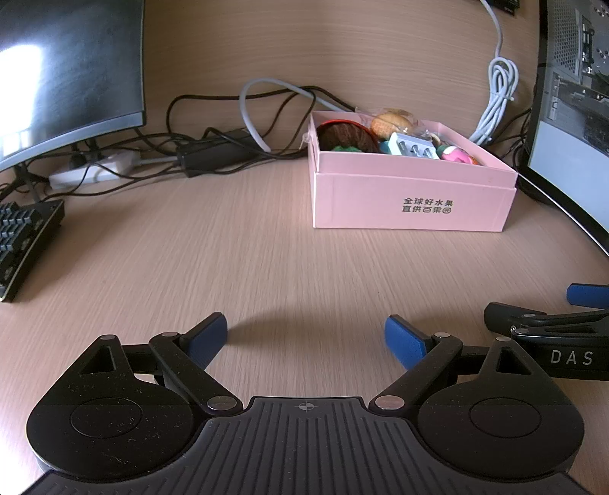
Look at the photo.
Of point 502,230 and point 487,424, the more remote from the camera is point 502,230.
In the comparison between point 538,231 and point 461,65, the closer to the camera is point 538,231.
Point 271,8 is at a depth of 0.28m.
